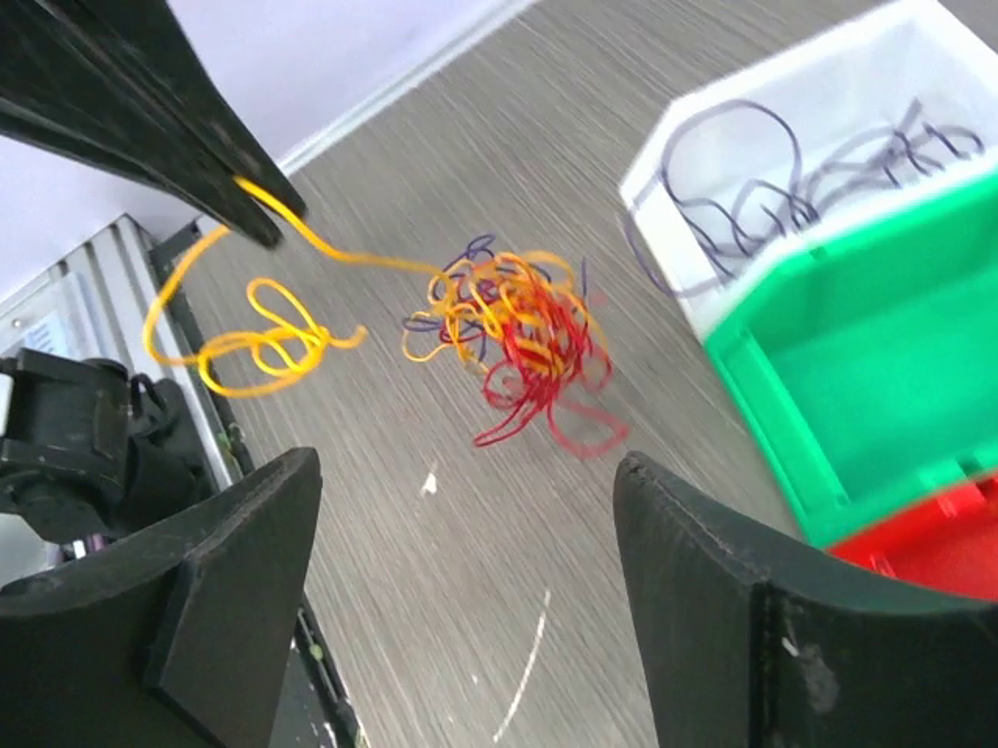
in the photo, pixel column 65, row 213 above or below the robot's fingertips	above
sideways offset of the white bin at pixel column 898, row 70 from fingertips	24.2 cm right
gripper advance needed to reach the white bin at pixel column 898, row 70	29.2 cm
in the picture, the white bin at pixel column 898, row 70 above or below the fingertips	above
